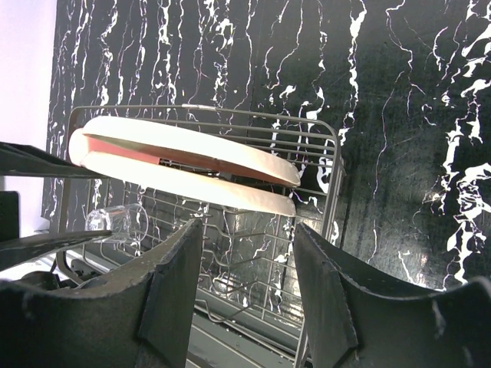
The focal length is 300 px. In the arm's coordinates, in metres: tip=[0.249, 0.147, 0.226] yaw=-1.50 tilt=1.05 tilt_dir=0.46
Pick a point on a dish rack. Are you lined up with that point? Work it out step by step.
Dish rack: at (248, 293)
Where the gripper would land if lowered straight down: (357, 214)
Gap right in the picture ~ -0.146 m
Gap up in the picture ~ -0.106 m
Picture right, in the arm's axes = (cos(yaw), sin(yaw)) = (cos(-1.50), sin(-1.50)) = (0.071, -0.997)
Picture up, in the arm's axes = (-sin(yaw), cos(yaw)) = (0.997, 0.071)
Move = gap right * picture right + gap up * picture up = -0.146 * (0.071, -0.997) + (-0.106) * (0.997, 0.071) = (-0.116, 0.138) m
Target = tip + move = (0.249, 0.147) + (-0.116, 0.138) = (0.133, 0.285) m
Length of the move = sqrt((-0.116)**2 + 0.138**2) = 0.180 m
Lined up (within 0.02 m)? 0.180 >= 0.02, so no
